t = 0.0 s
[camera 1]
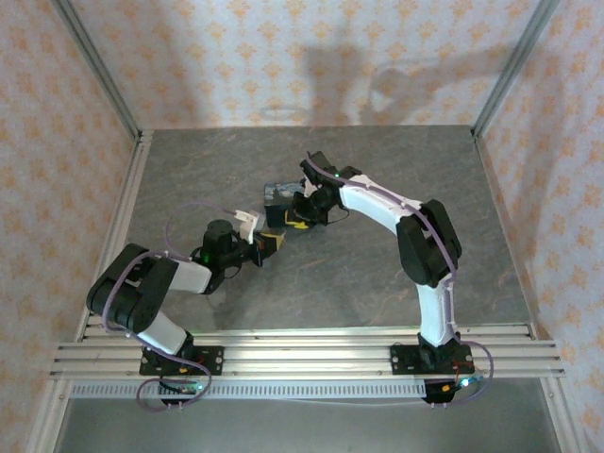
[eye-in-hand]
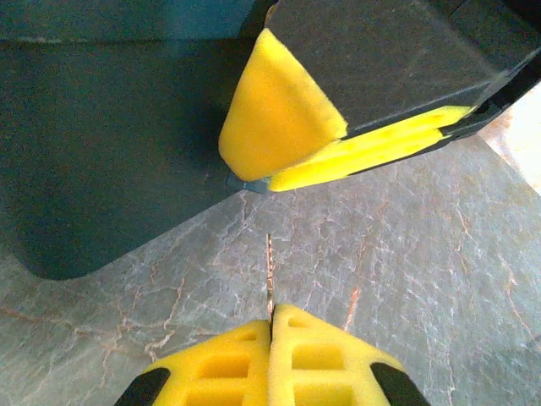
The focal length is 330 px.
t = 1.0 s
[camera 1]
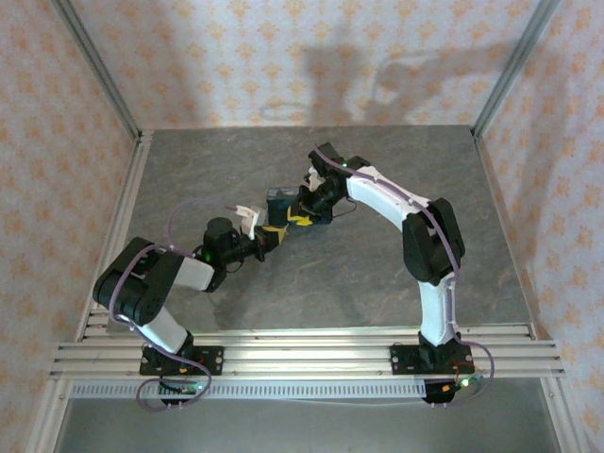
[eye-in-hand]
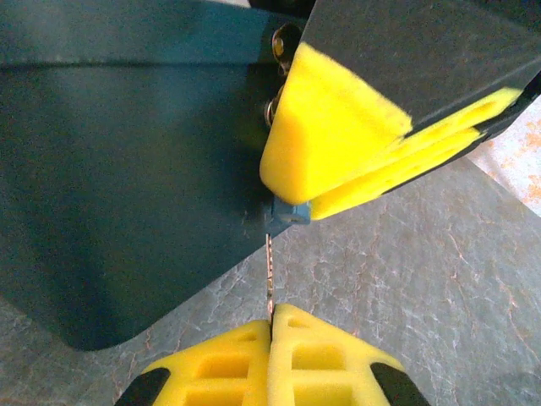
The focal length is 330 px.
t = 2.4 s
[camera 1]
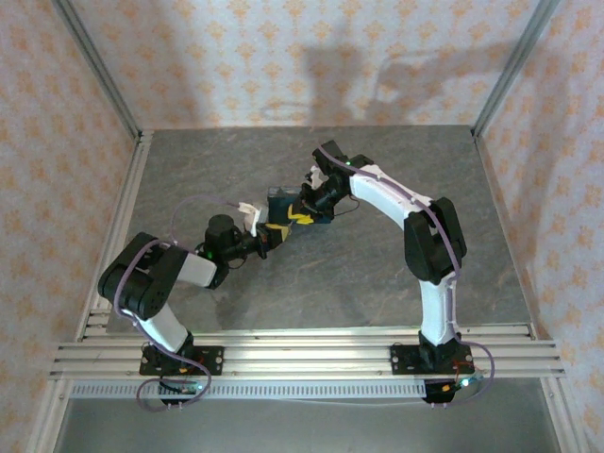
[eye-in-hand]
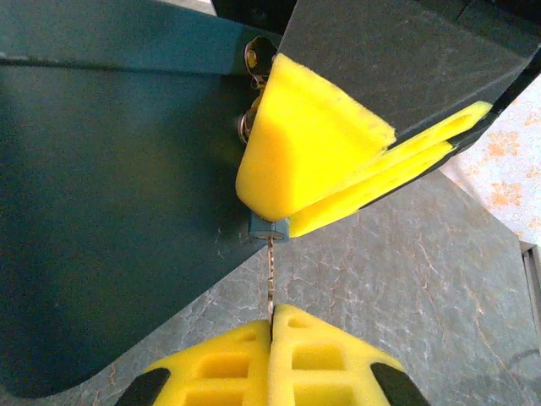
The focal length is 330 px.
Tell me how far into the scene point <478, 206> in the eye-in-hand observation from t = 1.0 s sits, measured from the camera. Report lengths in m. approximately 0.471m
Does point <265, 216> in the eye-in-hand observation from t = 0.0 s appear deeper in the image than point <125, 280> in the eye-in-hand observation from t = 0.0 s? yes
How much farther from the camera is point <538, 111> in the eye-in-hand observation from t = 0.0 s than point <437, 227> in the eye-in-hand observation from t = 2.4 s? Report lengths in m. 0.129m
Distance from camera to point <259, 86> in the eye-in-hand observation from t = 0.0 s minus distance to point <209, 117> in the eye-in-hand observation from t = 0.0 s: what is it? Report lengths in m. approximately -0.031m
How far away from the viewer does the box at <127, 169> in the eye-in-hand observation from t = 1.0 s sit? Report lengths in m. approximately 0.076m
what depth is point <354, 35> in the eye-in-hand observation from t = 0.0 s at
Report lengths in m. approximately 0.079m
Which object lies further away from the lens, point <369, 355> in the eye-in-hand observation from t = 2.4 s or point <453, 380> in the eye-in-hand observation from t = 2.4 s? point <453, 380> in the eye-in-hand observation from t = 2.4 s
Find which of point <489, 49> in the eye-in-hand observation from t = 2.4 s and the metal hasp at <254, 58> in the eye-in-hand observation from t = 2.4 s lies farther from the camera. the metal hasp at <254, 58> in the eye-in-hand observation from t = 2.4 s
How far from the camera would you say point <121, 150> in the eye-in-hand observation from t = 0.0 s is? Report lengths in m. approximately 0.094m
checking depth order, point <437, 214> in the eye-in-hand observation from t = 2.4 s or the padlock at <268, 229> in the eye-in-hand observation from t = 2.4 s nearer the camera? the padlock at <268, 229> in the eye-in-hand observation from t = 2.4 s
